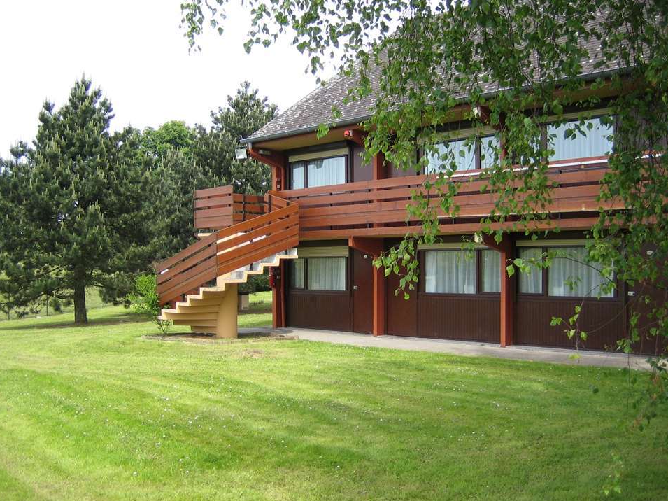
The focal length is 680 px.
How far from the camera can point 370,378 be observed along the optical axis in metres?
11.7

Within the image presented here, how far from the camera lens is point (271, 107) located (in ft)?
105

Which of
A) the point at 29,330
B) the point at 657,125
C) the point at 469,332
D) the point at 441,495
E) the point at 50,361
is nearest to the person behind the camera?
the point at 657,125

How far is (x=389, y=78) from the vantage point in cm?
602

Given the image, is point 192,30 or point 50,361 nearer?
point 192,30

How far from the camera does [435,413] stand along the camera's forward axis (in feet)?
29.7

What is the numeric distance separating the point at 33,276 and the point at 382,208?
13.6m

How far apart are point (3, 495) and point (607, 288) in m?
5.29

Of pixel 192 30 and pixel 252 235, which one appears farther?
pixel 252 235

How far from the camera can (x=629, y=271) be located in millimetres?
4490

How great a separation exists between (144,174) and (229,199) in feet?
29.6

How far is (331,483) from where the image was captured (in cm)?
644

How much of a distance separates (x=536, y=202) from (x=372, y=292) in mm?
13333

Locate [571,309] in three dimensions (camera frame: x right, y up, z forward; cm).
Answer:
(526, -131, 1520)

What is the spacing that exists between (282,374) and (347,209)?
6.34 meters

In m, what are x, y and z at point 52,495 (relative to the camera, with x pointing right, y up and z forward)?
(-2.49, -2.17, 6.04)

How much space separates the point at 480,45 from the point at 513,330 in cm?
1156

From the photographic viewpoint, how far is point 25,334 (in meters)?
21.4

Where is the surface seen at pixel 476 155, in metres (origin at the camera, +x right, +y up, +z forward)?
(3.42, 2.27, 16.46)

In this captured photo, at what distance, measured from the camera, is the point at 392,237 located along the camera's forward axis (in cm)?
1856

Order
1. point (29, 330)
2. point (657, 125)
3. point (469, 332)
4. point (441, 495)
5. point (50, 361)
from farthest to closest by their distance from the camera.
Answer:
point (29, 330) > point (469, 332) > point (50, 361) > point (441, 495) > point (657, 125)

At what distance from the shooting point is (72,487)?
20.5 feet

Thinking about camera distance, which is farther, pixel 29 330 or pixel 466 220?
pixel 29 330
